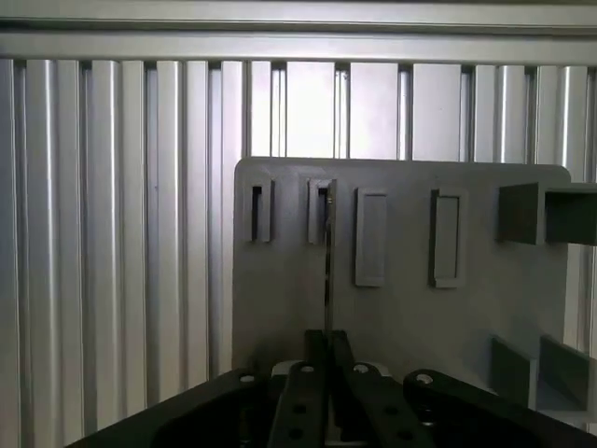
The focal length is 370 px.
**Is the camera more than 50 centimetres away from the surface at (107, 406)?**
no

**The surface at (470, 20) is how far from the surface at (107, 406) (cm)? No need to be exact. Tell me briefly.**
The distance of the surface at (107, 406) from the surface at (470, 20) is about 33 centimetres.

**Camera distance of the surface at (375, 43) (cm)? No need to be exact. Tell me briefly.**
Seen from the camera, the surface at (375, 43) lies at a depth of 23 centimetres.

